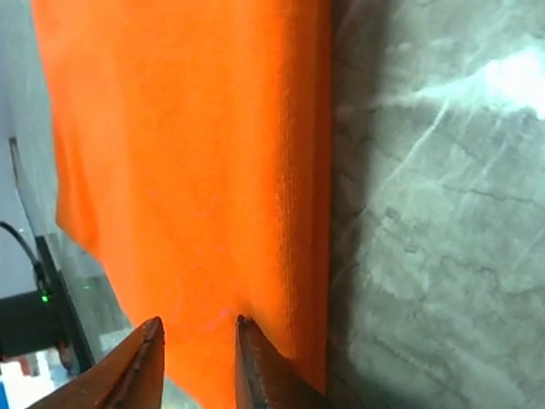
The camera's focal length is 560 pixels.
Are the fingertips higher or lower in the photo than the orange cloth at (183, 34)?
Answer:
lower
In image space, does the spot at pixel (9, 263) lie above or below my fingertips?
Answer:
above
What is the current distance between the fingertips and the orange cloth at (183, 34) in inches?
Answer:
2.9
